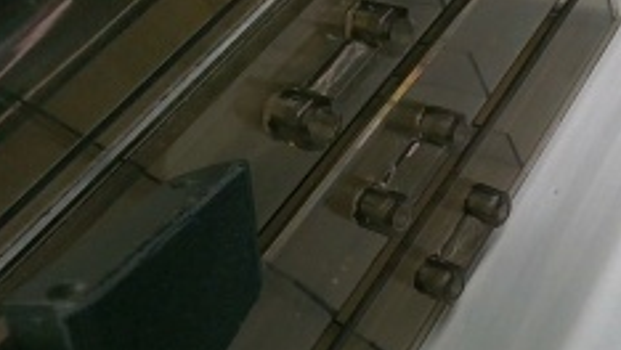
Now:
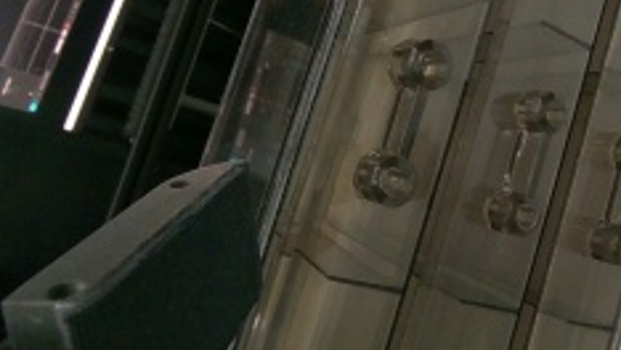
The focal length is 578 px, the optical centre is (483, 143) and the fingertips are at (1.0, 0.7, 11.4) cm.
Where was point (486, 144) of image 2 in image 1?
[372, 140]
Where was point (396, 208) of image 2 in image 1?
[306, 151]
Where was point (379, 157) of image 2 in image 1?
[307, 93]
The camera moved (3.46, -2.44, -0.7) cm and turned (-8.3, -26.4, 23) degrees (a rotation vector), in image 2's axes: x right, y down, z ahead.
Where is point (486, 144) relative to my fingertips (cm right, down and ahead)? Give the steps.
Match in image 1: (372, 140)
Lens distortion: small
Without the rotation = (372, 140) rotated by (8.3, 26.4, -23) degrees = (627, 46)
Parallax in x = 627 − 486 = 141 px
Pixels from centre = 627 − 483 = 144 px
Depth = (focal length × move right − pixels from centre × move ahead) / parallax = (578 × 3.46 − 144 × (-0.7)) / 141 = (1999.88 − (-100.8)) / 141 = 2100.68 / 141 = 14.9 cm
Right of the camera = (x − centre x) × depth / focal length = (486 − 483) × 14.9 / 578 = 0.1 cm
Down from the camera = (y − centre y) × depth / focal length = (144 − 143) × 14.9 / 578 = 0.0 cm
Offset = (right, down, depth) − fingertips = (0.1, 0.0, 14.9) − (1.0, 0.7, 11.4) = (-0.9, -0.7, 3.5) cm
Between the fingers? no
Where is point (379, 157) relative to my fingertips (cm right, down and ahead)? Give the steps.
Match in image 1: (307, 93)
Lens distortion: small
Without the rotation = (307, 93) rotated by (8.3, 26.4, -23) degrees = (550, 30)
Parallax in x = 550 − 379 = 171 px
Pixels from centre = 550 − 483 = 67 px
Depth = (focal length × move right − pixels from centre × move ahead) / parallax = (578 × 3.46 − 67 × (-0.7)) / 171 = (1999.88 − (-46.9)) / 171 = 2046.78 / 171 = 12.0 cm
Right of the camera = (x − centre x) × depth / focal length = (379 − 483) × 12.0 / 578 = -2.2 cm
Down from the camera = (y − centre y) × depth / focal length = (157 − 143) × 12.0 / 578 = 0.3 cm
Offset = (right, down, depth) − fingertips = (-2.2, 0.3, 12.0) − (1.0, 0.7, 11.4) = (-3.2, -0.4, 0.6) cm
Between the fingers? maybe
